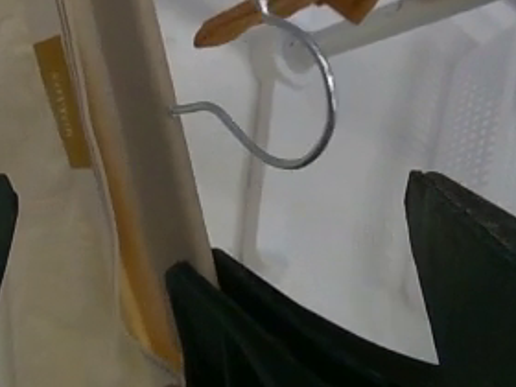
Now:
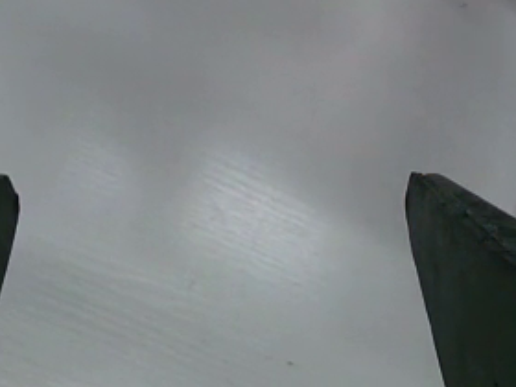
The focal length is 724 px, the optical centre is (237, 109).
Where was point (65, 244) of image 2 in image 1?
out of view
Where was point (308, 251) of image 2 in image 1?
hidden
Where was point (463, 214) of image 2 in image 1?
on the gripper
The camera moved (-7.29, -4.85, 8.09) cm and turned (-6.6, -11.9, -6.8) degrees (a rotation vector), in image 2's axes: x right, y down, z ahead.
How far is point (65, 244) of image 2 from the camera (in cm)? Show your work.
In image 1: out of view, so can't triangulate
Estimated depth: about 33.9 cm
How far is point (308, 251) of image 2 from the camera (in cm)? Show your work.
In image 1: hidden, so can't triangulate
Estimated depth: about 40.1 cm
